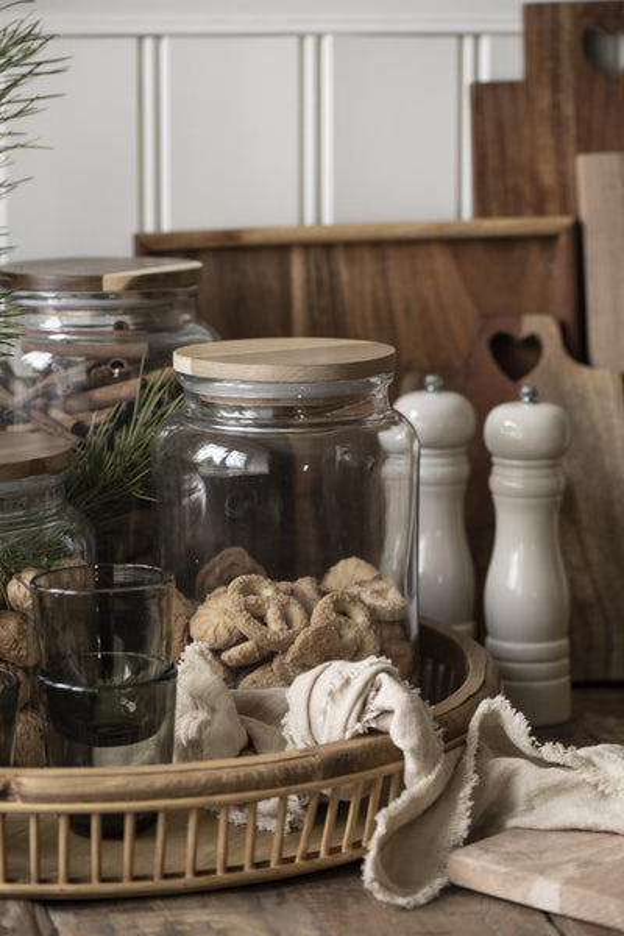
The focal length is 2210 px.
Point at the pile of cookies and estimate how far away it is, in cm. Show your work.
Location: (295, 620)
Edge pixels: (191, 618), (406, 621)
Span in pixels = √((406 − 191)² + (621 − 618)²) = 215 px
True span ≈ 12.8 cm
Depth = focal length × true span / span in pixels = 2210 × 12.8 / 215 = 131.6 cm
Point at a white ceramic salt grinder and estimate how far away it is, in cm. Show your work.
Location: (528, 559)
Edge pixels: (524, 387), (534, 724)
Span in pixels = √((534 − 524)² + (724 − 387)²) = 337 px
True span ≈ 22.8 cm
Depth = focal length × true span / span in pixels = 2210 × 22.8 / 337 = 149.5 cm
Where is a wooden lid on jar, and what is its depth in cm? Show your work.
Location: (286, 359)
Edge pixels: (173, 361), (393, 359)
Span in pixels = √((393 − 173)² + (361 − 359)²) = 220 px
True span ≈ 13.0 cm
Depth = focal length × true span / span in pixels = 2210 × 13.0 / 220 = 130.6 cm
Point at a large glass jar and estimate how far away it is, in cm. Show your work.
Location: (289, 492)
Edge pixels: (255, 339), (329, 657)
Span in pixels = √((329 − 255)² + (657 − 339)²) = 326 px
True span ≈ 20.1 cm
Depth = focal length × true span / span in pixels = 2210 × 20.1 / 326 = 136.3 cm
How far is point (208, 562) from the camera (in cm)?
137.2
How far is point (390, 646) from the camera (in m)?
1.35
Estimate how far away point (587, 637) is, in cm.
161.5
